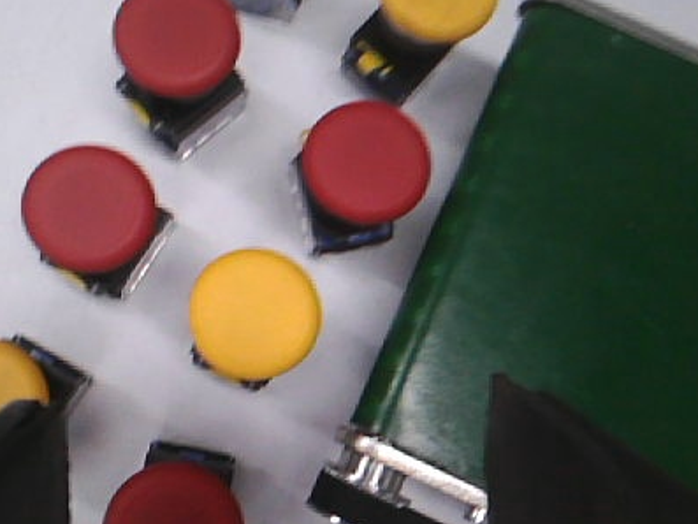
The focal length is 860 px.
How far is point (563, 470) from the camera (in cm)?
10.1
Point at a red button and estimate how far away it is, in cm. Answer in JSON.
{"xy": [174, 519], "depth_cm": 23.6}
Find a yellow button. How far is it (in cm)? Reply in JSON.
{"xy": [257, 305], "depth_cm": 24.6}
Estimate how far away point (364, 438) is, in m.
0.247
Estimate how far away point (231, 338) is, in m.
0.244
